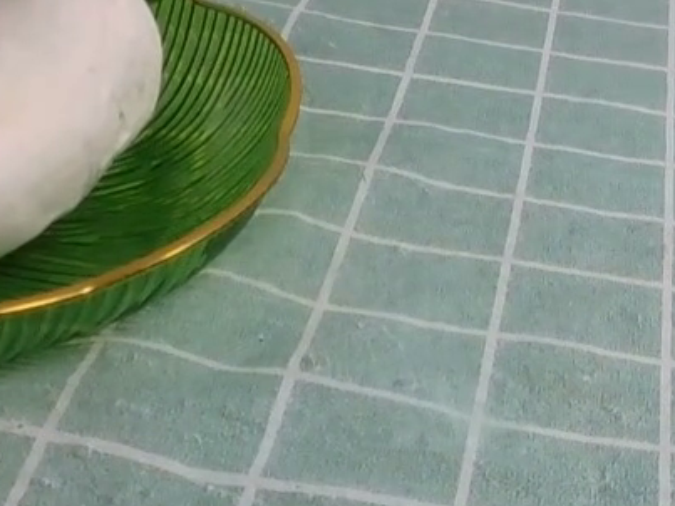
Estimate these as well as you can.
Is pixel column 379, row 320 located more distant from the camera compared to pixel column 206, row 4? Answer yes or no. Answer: No.
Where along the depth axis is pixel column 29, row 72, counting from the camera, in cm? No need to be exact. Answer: About 41 cm.
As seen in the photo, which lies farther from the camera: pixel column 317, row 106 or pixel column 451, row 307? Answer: Pixel column 317, row 106.
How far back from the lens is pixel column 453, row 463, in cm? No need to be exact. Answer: About 36 cm.
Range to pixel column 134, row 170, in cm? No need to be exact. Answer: About 46 cm.
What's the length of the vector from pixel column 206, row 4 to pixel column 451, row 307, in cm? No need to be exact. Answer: About 13 cm.
